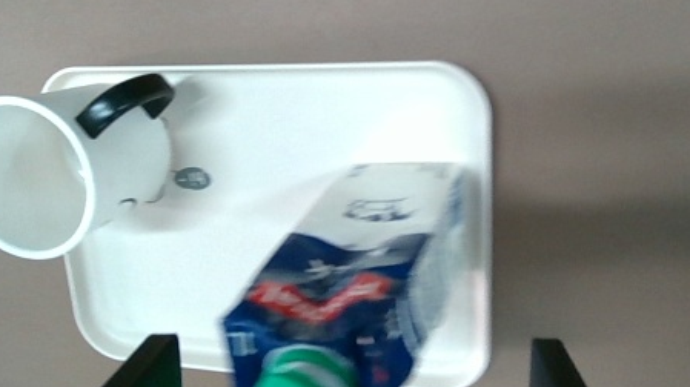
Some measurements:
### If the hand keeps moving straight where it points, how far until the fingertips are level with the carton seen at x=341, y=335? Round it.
Around 3 centimeters to go.

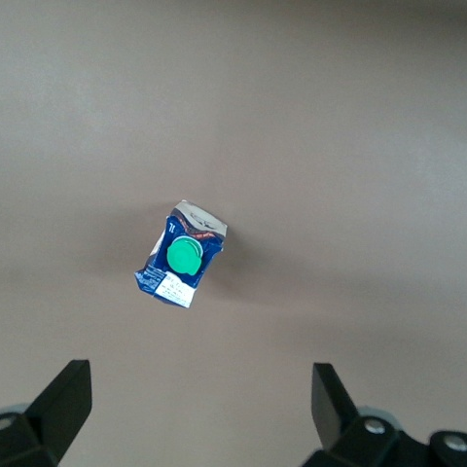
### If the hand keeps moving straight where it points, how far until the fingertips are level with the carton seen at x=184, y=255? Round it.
Around 19 centimeters to go.

